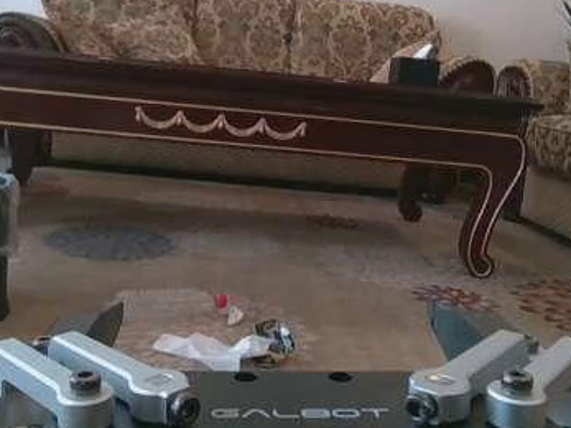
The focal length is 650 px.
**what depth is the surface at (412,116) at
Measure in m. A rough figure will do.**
1.7

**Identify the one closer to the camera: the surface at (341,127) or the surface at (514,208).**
surface at (341,127)

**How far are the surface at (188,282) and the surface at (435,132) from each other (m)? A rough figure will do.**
0.8

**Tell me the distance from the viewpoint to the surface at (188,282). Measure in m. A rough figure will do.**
1.5

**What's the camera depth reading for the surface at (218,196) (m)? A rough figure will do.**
2.6

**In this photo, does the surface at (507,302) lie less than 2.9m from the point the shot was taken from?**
Yes

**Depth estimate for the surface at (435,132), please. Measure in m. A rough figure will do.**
1.7

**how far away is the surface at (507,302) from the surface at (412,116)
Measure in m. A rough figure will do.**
0.5

